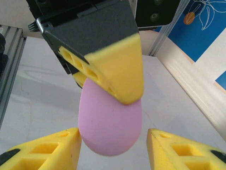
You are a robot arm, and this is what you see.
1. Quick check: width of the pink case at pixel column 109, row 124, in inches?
approximately 1.6 in
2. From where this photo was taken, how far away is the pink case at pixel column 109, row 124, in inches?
approximately 3.3 in
